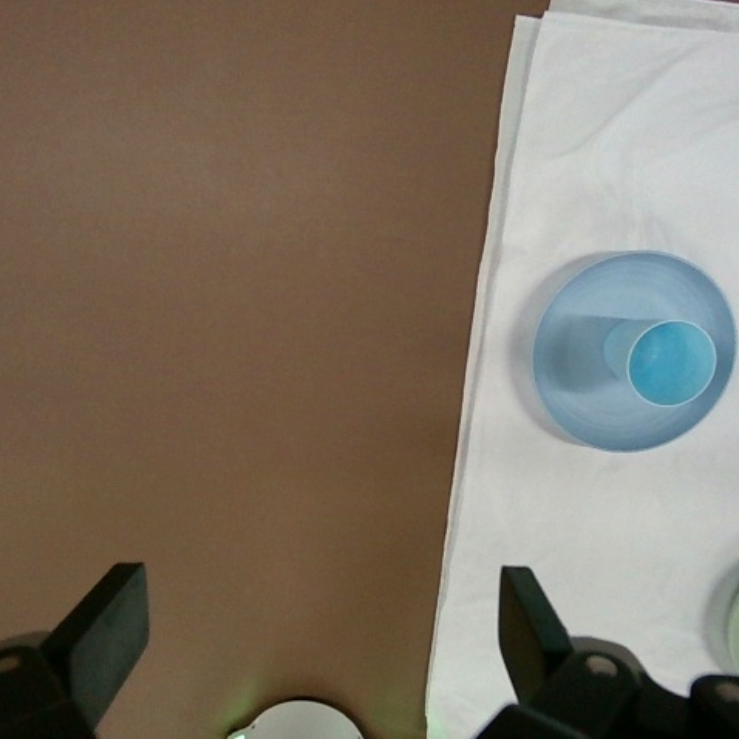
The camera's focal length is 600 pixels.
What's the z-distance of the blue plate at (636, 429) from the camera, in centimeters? Roughly 60.2 cm
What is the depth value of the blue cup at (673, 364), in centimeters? Roughly 54.6 cm
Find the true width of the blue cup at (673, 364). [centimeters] Roughly 9.5 cm
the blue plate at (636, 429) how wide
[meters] Roughly 0.197 m
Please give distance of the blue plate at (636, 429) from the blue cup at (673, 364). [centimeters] Roughly 8.6 cm
